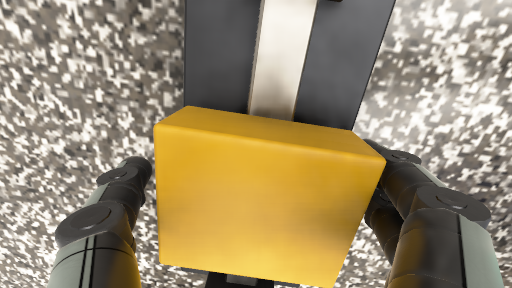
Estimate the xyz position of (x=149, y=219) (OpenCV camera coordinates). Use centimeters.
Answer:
(-9.9, 7.0, 19.5)

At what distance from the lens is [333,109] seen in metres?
0.117

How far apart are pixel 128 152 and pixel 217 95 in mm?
103

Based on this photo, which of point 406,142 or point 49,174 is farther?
point 49,174

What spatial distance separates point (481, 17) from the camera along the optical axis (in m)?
0.124

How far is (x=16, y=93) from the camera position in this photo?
155mm

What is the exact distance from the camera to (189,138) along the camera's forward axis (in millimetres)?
73

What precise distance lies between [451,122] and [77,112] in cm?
27.4

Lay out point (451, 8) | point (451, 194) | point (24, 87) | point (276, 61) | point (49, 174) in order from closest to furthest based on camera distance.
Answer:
point (451, 194)
point (276, 61)
point (451, 8)
point (24, 87)
point (49, 174)

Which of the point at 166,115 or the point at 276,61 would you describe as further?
the point at 166,115

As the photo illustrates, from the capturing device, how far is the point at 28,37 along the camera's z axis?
0.461ft

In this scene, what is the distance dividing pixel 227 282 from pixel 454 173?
0.192 metres

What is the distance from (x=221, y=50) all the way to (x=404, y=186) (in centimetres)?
10.2

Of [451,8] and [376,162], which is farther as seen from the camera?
[451,8]

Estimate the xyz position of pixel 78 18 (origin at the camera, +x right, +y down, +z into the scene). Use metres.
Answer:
(-0.114, -0.081, 0.135)

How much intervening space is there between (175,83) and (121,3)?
5.5 centimetres

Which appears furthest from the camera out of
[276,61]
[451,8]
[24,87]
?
[24,87]

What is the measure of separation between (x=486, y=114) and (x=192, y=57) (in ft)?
0.650

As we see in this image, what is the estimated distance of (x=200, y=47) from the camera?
0.108 metres

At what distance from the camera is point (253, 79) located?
0.098m

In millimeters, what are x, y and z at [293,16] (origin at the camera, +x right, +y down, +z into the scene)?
(16, -53, 87)

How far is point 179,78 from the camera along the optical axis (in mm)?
146

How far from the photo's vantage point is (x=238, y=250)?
92 millimetres
